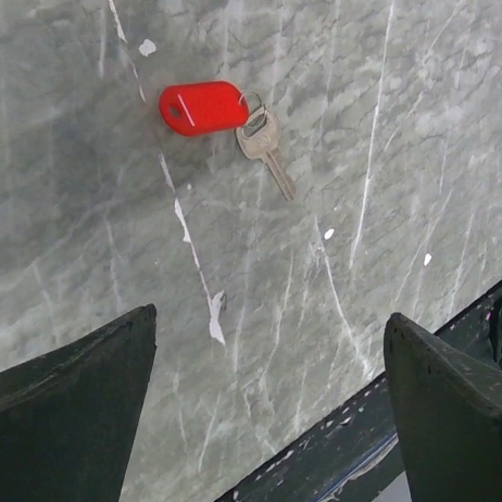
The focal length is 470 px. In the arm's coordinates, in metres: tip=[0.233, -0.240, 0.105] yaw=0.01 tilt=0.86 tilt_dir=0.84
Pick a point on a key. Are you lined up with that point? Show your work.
Key: pixel (259, 135)
Going straight down, the gripper lands at: (153, 253)
Error right in the image ≈ 0.057 m
Error up in the image ≈ 0.053 m
Image right, in the arm's axes = (cos(yaw), sin(yaw)) = (cos(0.01), sin(0.01)) = (1.000, 0.010)
Image up, in the arm's axes = (-sin(yaw), cos(yaw)) = (-0.010, 1.000)
Move = error right · image right + error up · image up = 0.057 · (1.000, 0.010) + 0.053 · (-0.010, 1.000) = (0.056, 0.054) m
New position = tip + move = (0.233, -0.240) + (0.056, 0.054) = (0.289, -0.186) m
Length of the move = √(0.056² + 0.054²) = 0.078 m
Lined up (within 0.02 m)? 0.078 ≥ 0.02, so no
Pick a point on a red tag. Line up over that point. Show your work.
Red tag: pixel (203, 108)
Going straight down, the gripper lands at: (153, 253)
Error right in the image ≈ 0.020 m
Error up in the image ≈ 0.066 m
Image right, in the arm's axes = (cos(yaw), sin(yaw)) = (cos(0.01), sin(0.01)) = (1.000, 0.010)
Image up, in the arm's axes = (-sin(yaw), cos(yaw)) = (-0.010, 1.000)
Move = error right · image right + error up · image up = 0.020 · (1.000, 0.010) + 0.066 · (-0.010, 1.000) = (0.019, 0.066) m
New position = tip + move = (0.233, -0.240) + (0.019, 0.066) = (0.252, -0.174) m
Length of the move = √(0.019² + 0.066²) = 0.069 m
Lined up to begin with (within 0.02 m)? 0.069 ≥ 0.02, so no
